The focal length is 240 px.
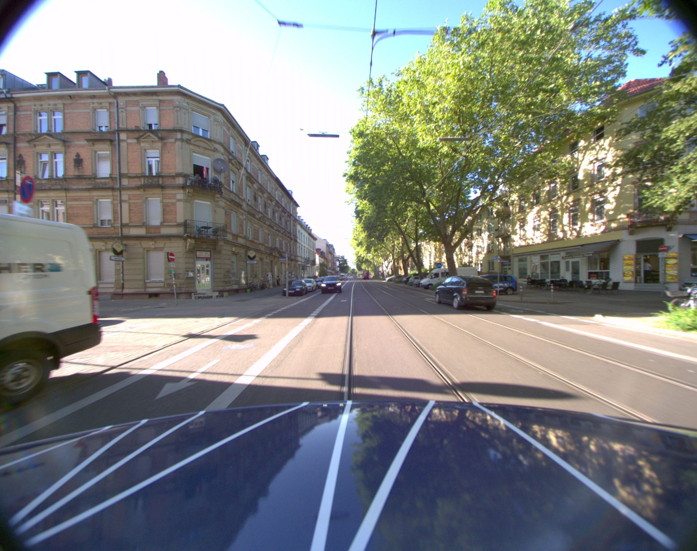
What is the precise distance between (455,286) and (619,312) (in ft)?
24.2

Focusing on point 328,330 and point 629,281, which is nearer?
point 328,330

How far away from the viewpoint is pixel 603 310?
38.3ft

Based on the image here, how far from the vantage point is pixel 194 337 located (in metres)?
7.18

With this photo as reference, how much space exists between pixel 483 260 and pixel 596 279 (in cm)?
1891

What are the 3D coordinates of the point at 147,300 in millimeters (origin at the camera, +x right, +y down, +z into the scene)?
(-14912, 1631, 18006)

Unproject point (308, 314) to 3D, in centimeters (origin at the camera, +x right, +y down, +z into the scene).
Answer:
(-189, 163, 1115)

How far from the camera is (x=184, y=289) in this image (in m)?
18.0

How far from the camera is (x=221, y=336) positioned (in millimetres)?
7256

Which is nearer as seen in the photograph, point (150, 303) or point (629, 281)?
point (150, 303)

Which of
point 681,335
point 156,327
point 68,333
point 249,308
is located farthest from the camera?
point 249,308

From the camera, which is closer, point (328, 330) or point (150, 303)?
point (328, 330)

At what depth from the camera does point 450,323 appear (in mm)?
8279

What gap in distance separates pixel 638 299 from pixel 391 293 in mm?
15595

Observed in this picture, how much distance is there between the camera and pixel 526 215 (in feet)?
98.9

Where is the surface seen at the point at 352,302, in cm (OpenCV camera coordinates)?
(19, 154, 1558)

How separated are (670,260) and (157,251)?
123 feet

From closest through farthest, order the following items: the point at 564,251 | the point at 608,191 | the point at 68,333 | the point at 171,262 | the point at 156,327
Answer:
1. the point at 68,333
2. the point at 156,327
3. the point at 171,262
4. the point at 608,191
5. the point at 564,251

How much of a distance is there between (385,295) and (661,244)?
55.9 ft

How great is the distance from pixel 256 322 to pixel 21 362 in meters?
6.11

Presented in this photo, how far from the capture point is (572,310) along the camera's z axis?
11655 millimetres

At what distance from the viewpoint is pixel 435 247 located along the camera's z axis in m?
61.8

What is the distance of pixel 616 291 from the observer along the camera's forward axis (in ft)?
60.9
